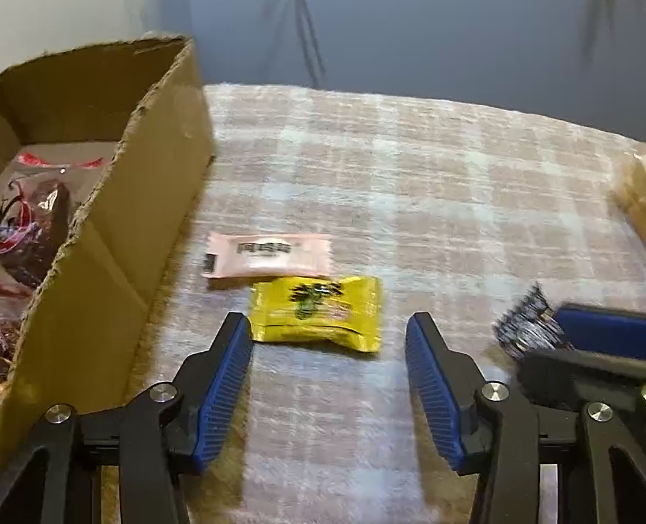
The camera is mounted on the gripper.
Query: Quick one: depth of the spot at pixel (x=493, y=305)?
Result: The camera is 5.3 inches from the spot at pixel (x=493, y=305).
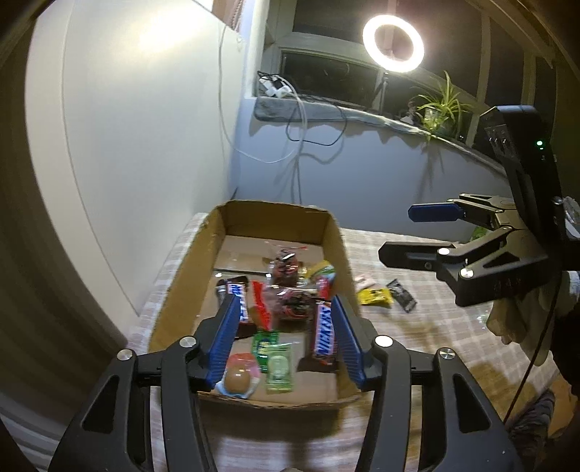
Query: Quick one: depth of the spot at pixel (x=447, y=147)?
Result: The camera is 24.9 inches from the spot at pixel (x=447, y=147).
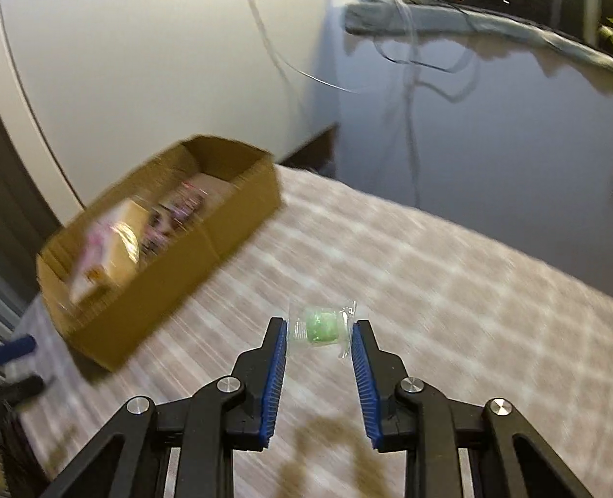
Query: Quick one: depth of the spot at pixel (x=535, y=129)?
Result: The camera is 16.9 inches from the spot at pixel (x=535, y=129).
